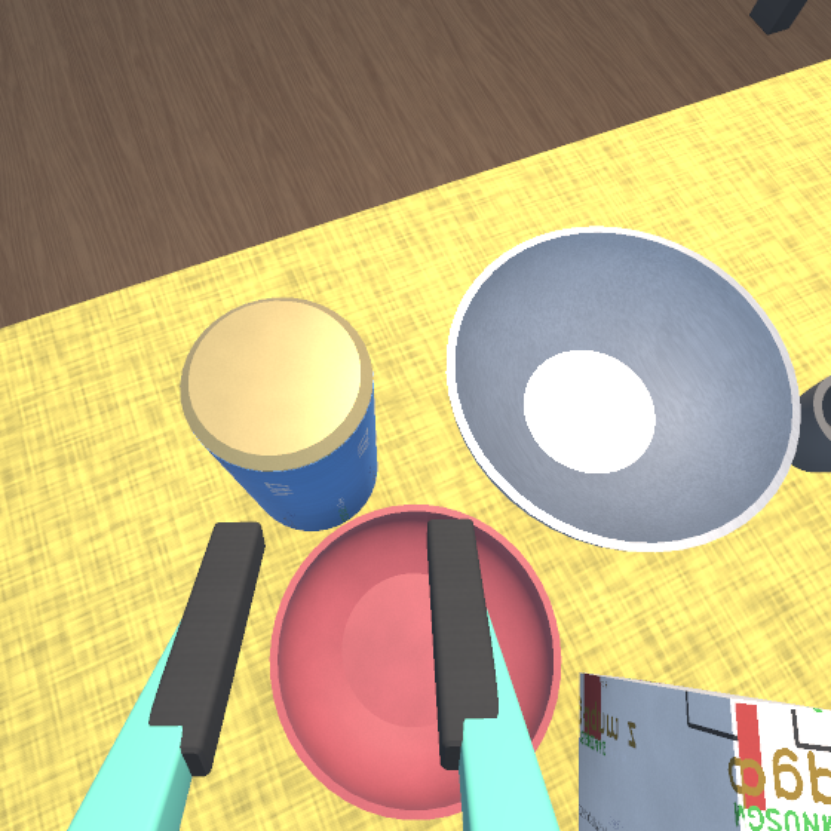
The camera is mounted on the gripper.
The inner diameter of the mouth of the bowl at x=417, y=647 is 5 in.
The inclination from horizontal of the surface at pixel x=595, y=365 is 0 degrees.
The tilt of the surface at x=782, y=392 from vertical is 12 degrees.
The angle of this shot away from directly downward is 21 degrees.
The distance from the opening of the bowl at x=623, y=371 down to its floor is 2 in.
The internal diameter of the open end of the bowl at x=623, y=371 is 7 in.
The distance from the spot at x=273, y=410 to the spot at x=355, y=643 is 6 in.
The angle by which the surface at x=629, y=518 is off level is 44 degrees.
